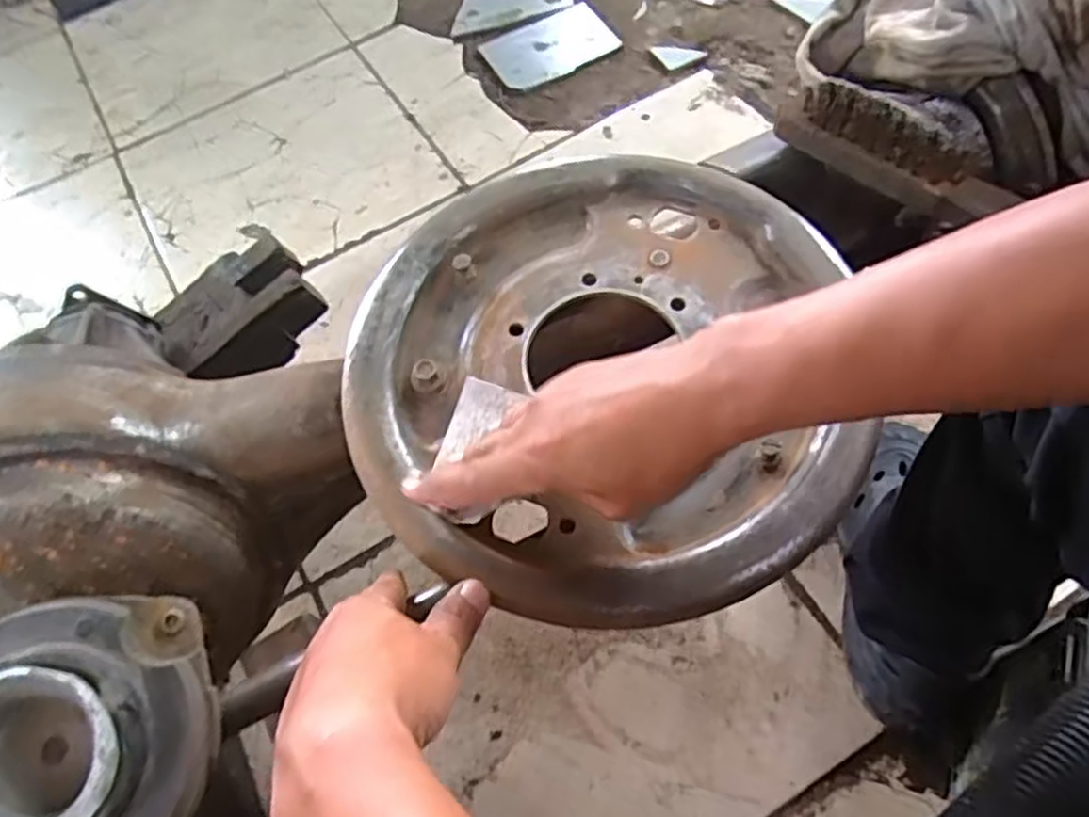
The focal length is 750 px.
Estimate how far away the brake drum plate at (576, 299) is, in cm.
43.0
